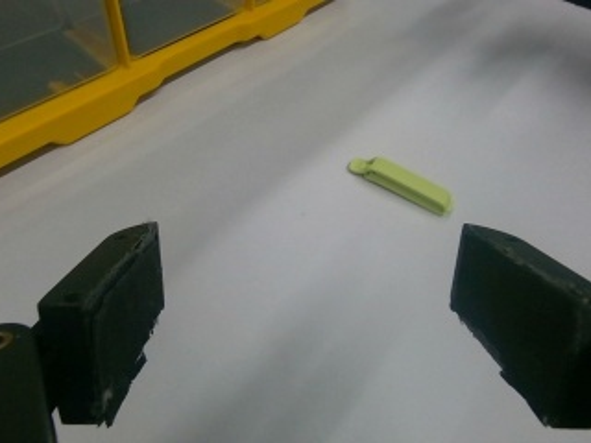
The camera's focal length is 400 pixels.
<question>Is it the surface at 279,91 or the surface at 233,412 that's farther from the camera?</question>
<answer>Probably the surface at 279,91.</answer>
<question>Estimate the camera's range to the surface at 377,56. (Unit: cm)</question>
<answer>The surface at 377,56 sits about 35.2 centimeters away.</answer>
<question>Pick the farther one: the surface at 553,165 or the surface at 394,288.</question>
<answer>The surface at 553,165 is more distant.</answer>
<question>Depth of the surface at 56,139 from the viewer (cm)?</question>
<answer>Close to 23.3 centimeters.</answer>
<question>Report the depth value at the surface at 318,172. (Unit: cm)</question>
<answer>Its depth is about 25.8 centimeters.</answer>
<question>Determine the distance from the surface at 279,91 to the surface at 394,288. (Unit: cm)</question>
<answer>Around 17.3 centimeters.</answer>
